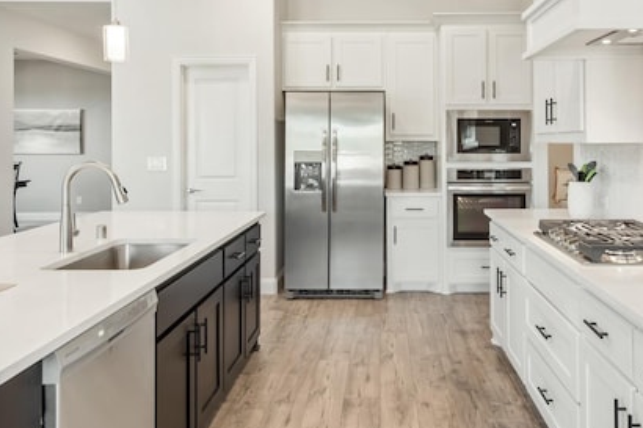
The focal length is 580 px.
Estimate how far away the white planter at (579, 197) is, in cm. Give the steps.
Edge pixels: (581, 181), (581, 219)
Actual size ≈ 21.8 cm
Size in pixels = 219 - 181 = 38 px
Depth = focal length × actual size / size in pixels = 580 × 21.8 / 38 = 332.7 cm
